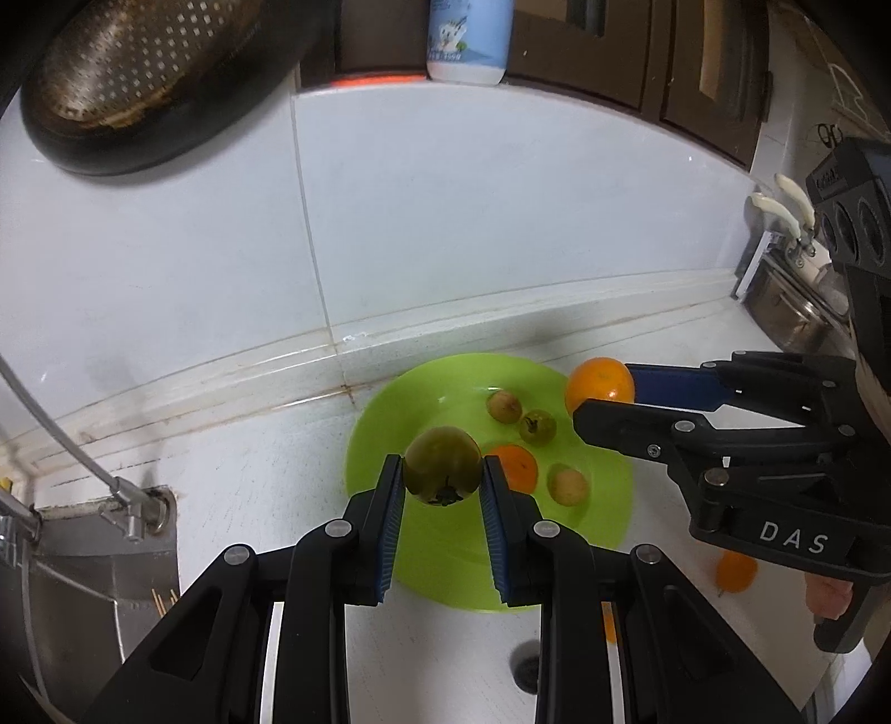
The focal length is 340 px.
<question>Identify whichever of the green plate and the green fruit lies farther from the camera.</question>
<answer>the green plate</answer>
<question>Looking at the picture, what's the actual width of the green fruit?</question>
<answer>1.0 inches</answer>
